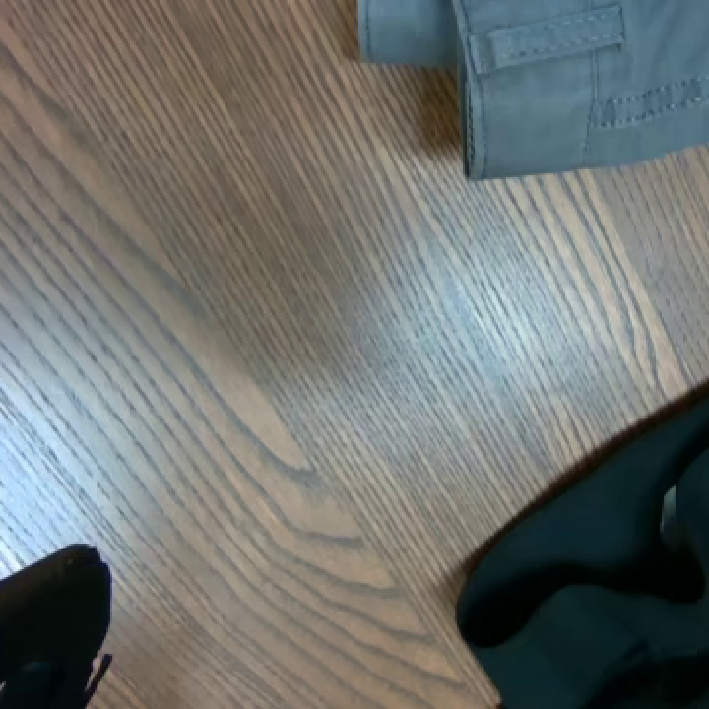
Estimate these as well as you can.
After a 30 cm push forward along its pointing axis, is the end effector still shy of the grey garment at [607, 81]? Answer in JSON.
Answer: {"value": false}
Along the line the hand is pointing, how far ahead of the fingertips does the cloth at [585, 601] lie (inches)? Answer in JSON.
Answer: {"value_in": 5.3}
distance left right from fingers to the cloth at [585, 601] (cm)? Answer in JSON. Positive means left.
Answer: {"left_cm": -7.5}
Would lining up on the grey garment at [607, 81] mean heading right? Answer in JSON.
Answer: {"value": true}
